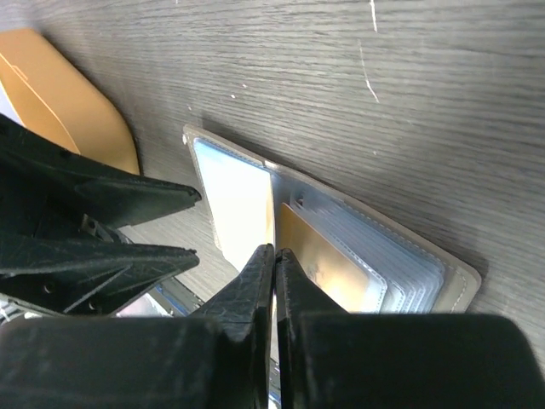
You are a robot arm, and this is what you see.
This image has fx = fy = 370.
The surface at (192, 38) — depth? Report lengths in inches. Approximately 7.0 in.
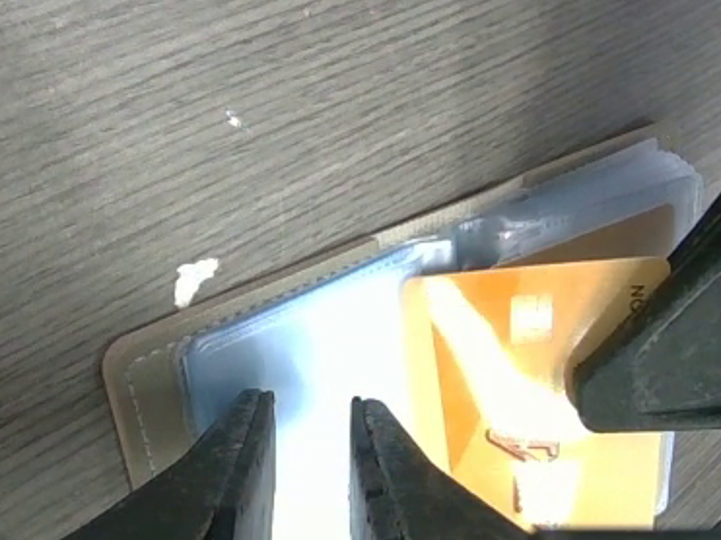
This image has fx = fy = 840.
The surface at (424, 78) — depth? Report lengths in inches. Approximately 6.4 in.
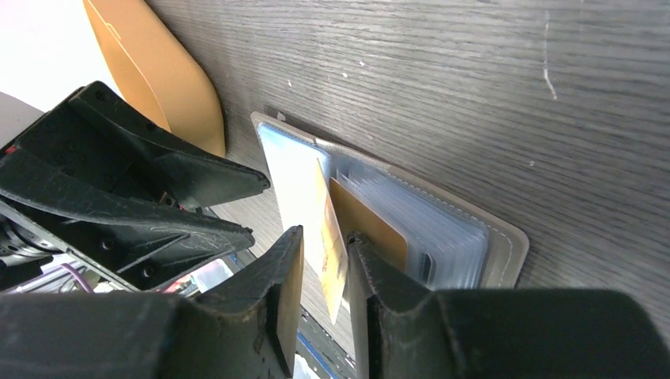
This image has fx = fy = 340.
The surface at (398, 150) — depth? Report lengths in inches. Approximately 5.3 in.
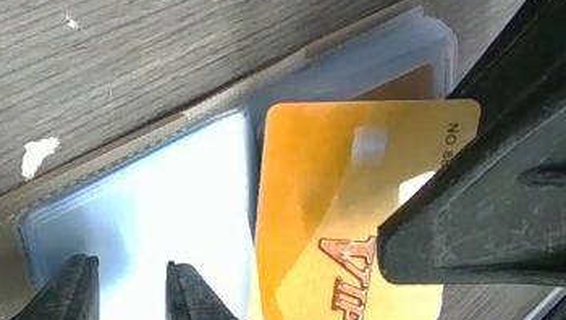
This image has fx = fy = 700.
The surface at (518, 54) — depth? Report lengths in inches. Approximately 7.0 in.
